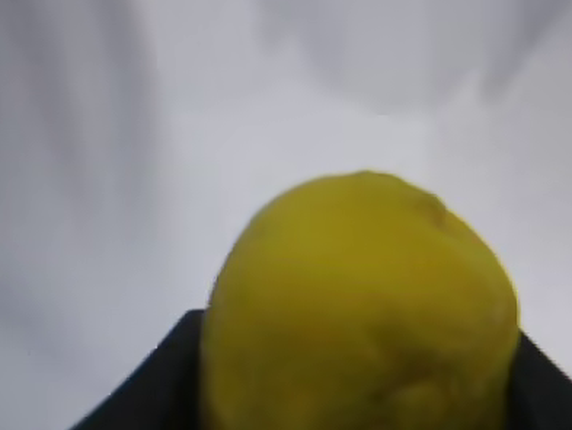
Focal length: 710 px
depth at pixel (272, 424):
3.4 in
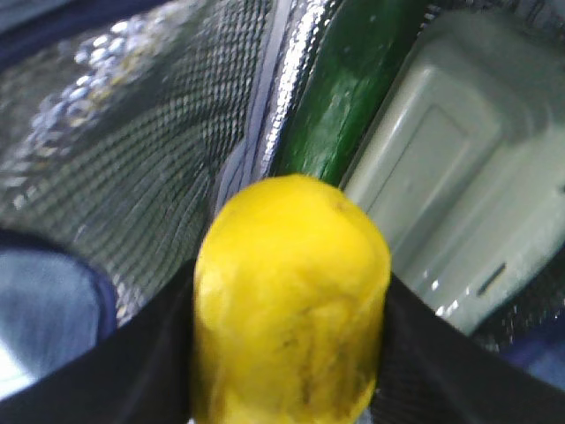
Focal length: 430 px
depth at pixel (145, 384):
2.6 in
